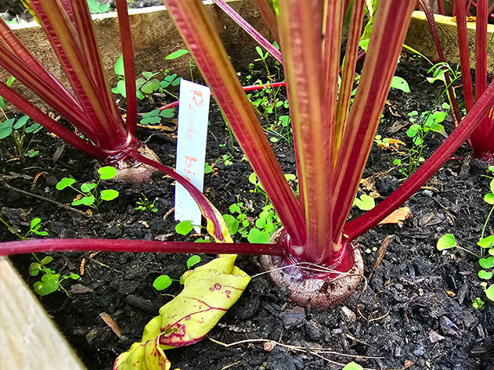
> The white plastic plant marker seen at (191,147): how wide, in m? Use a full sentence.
The true width of the white plastic plant marker seen at (191,147) is 0.020 m.
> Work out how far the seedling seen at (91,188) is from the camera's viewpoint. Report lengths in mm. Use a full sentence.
Looking through the camera, the seedling seen at (91,188) is about 390 mm away.
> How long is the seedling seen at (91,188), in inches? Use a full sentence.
Physically, the seedling seen at (91,188) is about 1.8 in in length.
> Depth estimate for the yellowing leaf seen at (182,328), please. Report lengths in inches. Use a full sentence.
From the lens, the yellowing leaf seen at (182,328) is about 11.3 in away.
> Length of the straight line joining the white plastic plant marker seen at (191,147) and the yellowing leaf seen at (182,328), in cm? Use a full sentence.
Taking depth into account, the white plastic plant marker seen at (191,147) and the yellowing leaf seen at (182,328) are 12.9 cm apart.
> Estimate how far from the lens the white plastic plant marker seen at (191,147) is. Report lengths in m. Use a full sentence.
The white plastic plant marker seen at (191,147) appears at a camera distance of 0.346 m.
